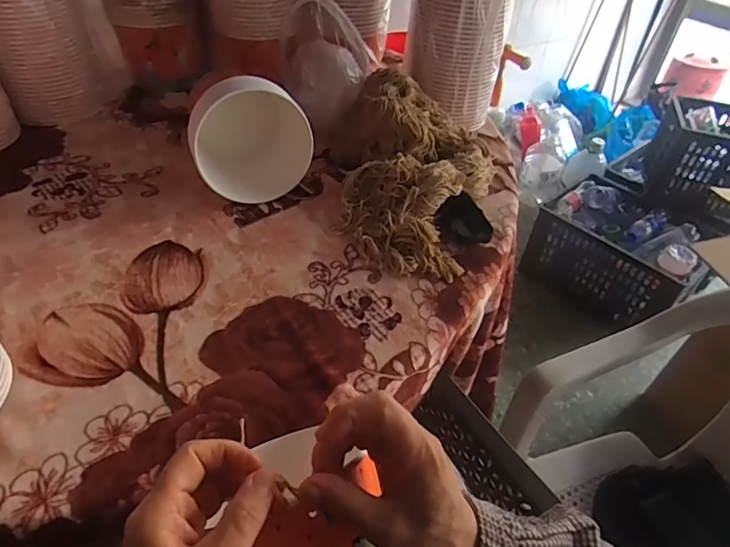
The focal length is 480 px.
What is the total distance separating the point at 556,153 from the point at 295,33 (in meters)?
1.37

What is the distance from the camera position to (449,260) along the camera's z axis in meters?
0.62

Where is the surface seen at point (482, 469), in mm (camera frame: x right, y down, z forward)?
(139, 231, 568)

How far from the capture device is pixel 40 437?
0.44 meters

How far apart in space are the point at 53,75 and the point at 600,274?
1507 mm

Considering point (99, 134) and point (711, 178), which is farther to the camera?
point (711, 178)

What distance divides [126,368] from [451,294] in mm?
371

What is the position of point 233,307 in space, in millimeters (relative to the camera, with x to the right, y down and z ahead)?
(-154, 40, 564)

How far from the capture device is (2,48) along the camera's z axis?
0.76 metres

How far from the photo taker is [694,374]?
49.26 inches

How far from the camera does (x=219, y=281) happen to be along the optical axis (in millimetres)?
597

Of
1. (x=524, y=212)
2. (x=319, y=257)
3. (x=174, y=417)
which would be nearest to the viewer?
(x=174, y=417)

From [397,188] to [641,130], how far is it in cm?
174.8

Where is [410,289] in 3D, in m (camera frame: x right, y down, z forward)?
(0.056, 0.020, 0.602)

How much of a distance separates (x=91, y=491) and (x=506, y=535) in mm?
338

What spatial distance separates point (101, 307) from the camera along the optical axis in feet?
1.83

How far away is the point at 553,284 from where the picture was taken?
1.68 m

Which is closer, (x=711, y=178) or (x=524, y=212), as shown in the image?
(x=711, y=178)

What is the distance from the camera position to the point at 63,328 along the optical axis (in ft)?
1.75

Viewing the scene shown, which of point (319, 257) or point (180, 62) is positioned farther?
point (180, 62)

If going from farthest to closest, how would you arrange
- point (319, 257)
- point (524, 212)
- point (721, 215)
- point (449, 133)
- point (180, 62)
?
point (524, 212), point (721, 215), point (180, 62), point (449, 133), point (319, 257)

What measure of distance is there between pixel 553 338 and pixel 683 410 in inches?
16.87

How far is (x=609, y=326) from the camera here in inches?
62.22
